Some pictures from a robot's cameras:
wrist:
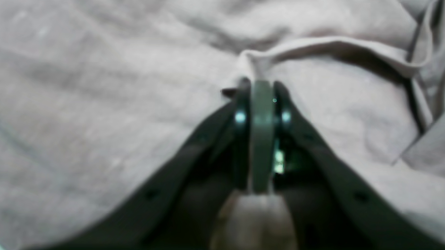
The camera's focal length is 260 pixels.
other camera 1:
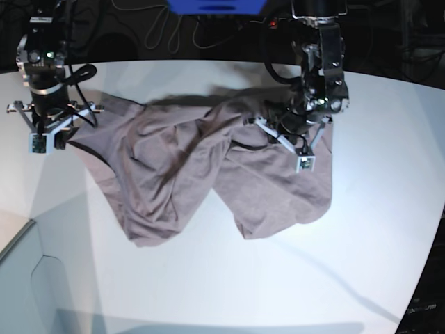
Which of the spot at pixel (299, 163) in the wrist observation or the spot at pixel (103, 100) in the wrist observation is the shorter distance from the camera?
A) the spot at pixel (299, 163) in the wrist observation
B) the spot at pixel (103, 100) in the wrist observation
A
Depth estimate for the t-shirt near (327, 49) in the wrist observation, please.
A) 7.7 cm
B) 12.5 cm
B
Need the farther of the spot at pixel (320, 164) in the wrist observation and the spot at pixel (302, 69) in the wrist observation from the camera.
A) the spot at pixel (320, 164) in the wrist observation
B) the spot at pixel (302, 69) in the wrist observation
B
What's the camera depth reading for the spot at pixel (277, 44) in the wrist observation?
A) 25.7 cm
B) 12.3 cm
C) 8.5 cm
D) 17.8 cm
B
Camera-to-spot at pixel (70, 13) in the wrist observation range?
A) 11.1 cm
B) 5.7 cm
A
